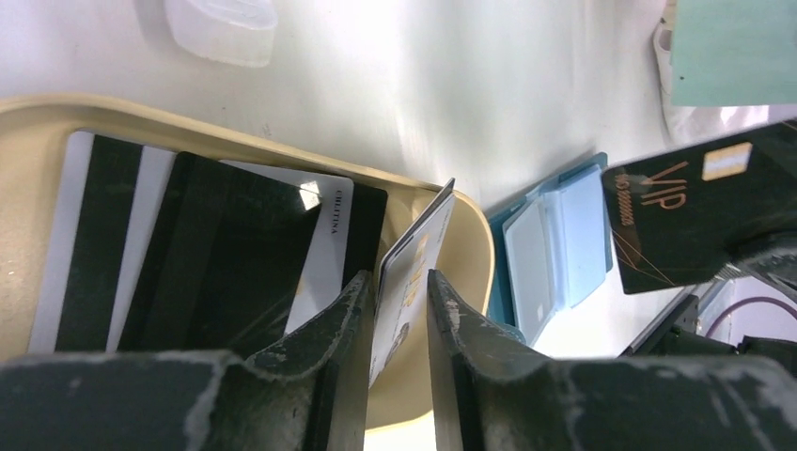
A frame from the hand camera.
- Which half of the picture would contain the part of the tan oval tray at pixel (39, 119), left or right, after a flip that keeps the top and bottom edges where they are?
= right
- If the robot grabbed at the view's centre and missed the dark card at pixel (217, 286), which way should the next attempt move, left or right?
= left
